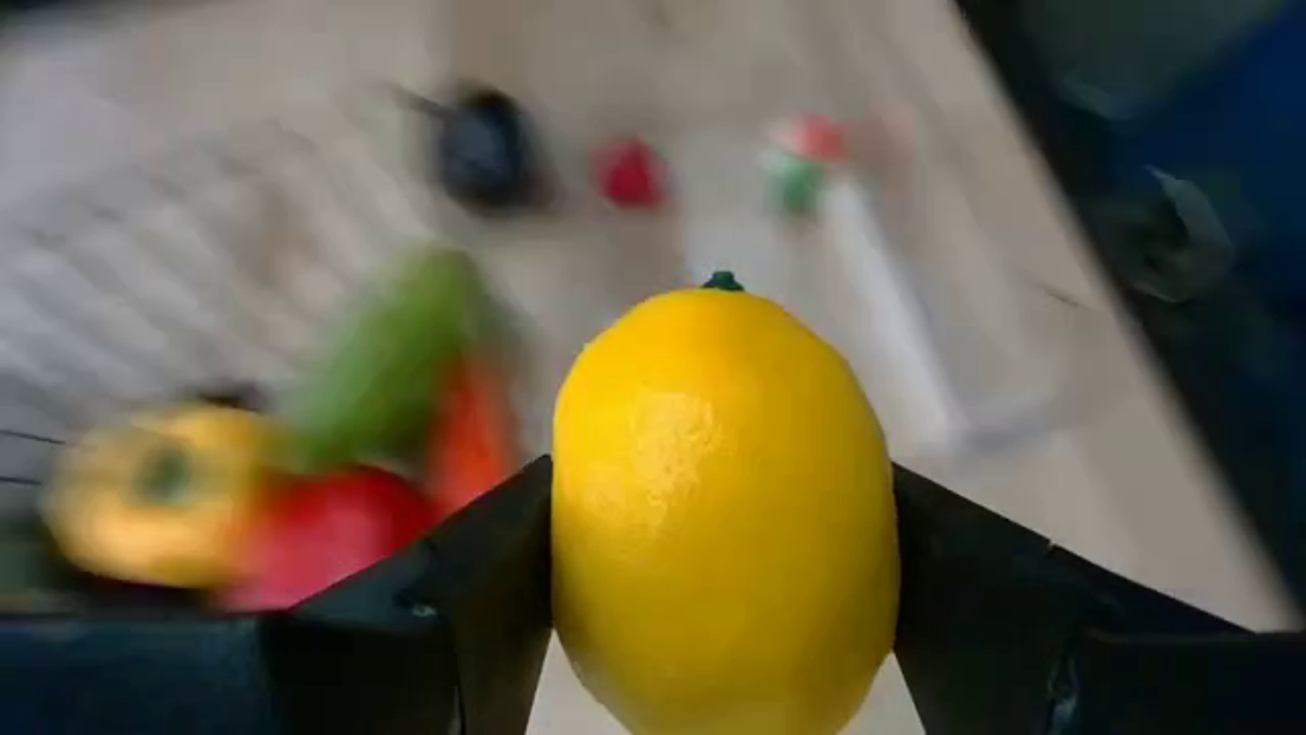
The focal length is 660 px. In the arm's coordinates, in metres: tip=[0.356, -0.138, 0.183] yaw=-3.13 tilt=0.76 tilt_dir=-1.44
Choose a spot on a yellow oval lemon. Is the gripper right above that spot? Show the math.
Yellow oval lemon: pixel (723, 509)
Going straight down, the gripper lands at: (719, 490)
Gap right in the image ≈ 0.001 m
Gap up in the image ≈ -0.010 m
Image right, in the arm's axes = (cos(yaw), sin(yaw)) = (cos(-3.13), sin(-3.13)) = (-1.000, -0.012)
Image up, in the arm's axes = (-sin(yaw), cos(yaw)) = (0.012, -1.000)
Move = gap right * image right + gap up * image up = 0.001 * (-1.000, -0.012) + (-0.010) * (0.012, -1.000) = (-0.001, 0.010) m
Goal = tip + move = (0.356, -0.138) + (-0.001, 0.010) = (0.355, -0.128) m
Distance to move = sqrt((-0.001)^2 + 0.010^2) = 0.010 m
Lined up (within 0.02 m)? 0.010 < 0.02, so yes
